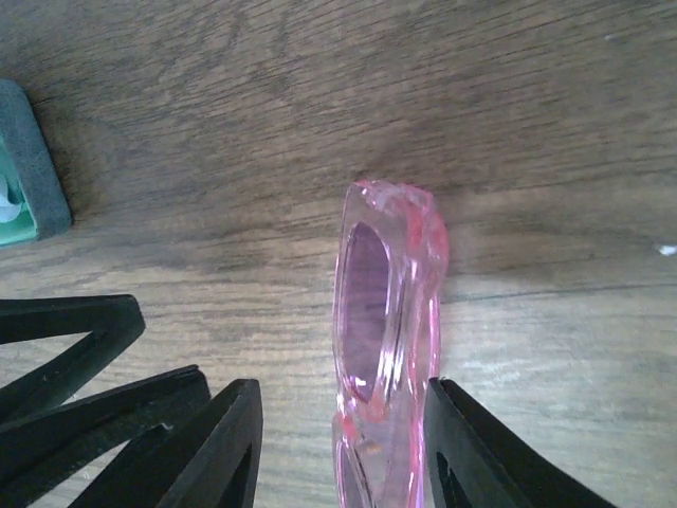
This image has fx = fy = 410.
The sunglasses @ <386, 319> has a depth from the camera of 13.1 centimeters.
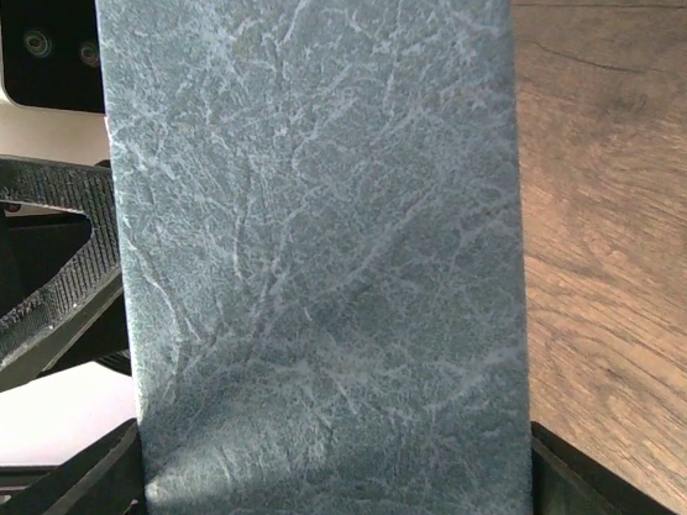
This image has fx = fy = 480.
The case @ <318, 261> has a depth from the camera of 7.6 centimeters.
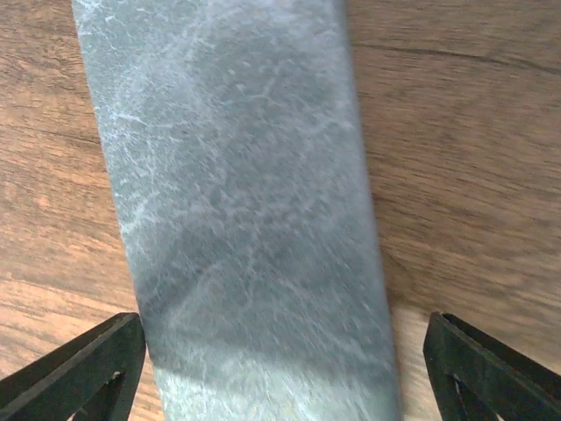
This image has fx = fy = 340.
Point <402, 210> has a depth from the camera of 10.2 centimeters.
